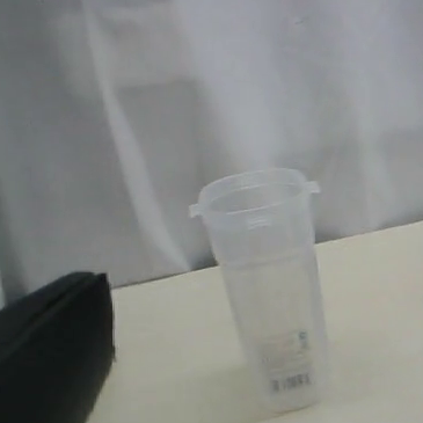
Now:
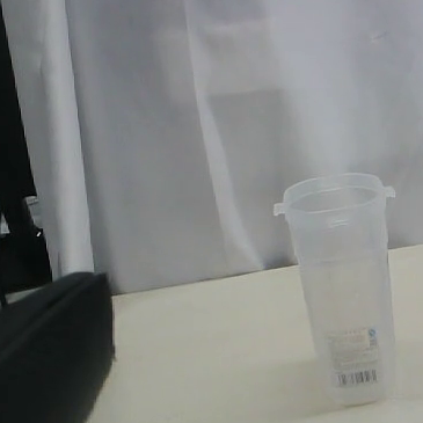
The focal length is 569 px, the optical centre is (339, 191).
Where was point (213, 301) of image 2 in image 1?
[134, 310]
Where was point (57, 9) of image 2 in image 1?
out of view
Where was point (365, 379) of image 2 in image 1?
[298, 383]
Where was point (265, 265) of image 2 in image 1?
[193, 266]
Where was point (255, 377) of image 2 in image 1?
[180, 389]
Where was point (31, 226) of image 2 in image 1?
out of view
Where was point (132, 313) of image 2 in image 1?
hidden
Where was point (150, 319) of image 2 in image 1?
hidden
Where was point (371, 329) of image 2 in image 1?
[301, 332]
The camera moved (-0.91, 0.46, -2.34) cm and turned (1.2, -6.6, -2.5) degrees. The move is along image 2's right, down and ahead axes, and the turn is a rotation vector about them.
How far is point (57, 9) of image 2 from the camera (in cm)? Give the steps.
In image 1: out of view, so can't triangulate
Depth ≈ 55.8 cm
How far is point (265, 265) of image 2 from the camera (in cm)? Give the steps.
In image 1: (193, 266)
Lens distortion: small
With the camera's turn undone = (193, 266) rotated by (-1.2, 6.6, 2.5) degrees = (258, 271)
Disparity in x = 258 − 265 = -7 px, too small to triangulate
Depth ≈ 69.3 cm
